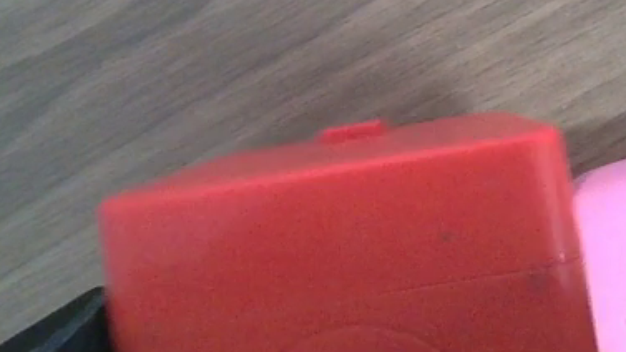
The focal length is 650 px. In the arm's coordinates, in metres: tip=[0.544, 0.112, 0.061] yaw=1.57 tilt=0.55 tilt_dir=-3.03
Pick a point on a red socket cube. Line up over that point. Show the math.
Red socket cube: pixel (344, 249)
Going straight down, the gripper lands at: (396, 323)
Offset right in the image: about -0.004 m
Offset up in the image: about 0.014 m
Image right, in the arm's axes = (cos(yaw), sin(yaw)) = (cos(1.57), sin(1.57)) = (0.001, 1.000)
Image up, in the arm's axes = (-sin(yaw), cos(yaw)) = (-1.000, 0.001)
Move = offset right * image right + offset up * image up = -0.004 * (0.001, 1.000) + 0.014 * (-1.000, 0.001) = (-0.014, -0.004) m
New position = tip + move = (0.544, 0.112) + (-0.014, -0.004) = (0.530, 0.108) m
Distance to move = sqrt((-0.014)^2 + (-0.004)^2) = 0.015 m
Lined up to begin with (within 0.02 m)? 0.015 < 0.02, so yes
